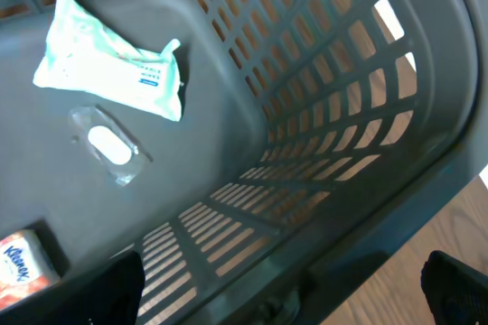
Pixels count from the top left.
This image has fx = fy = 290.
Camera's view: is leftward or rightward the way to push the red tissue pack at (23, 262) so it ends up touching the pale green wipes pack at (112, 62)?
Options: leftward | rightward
rightward

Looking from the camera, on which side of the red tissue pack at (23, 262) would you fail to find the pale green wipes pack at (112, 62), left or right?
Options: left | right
left

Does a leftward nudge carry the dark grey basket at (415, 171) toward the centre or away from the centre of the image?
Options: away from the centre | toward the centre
toward the centre

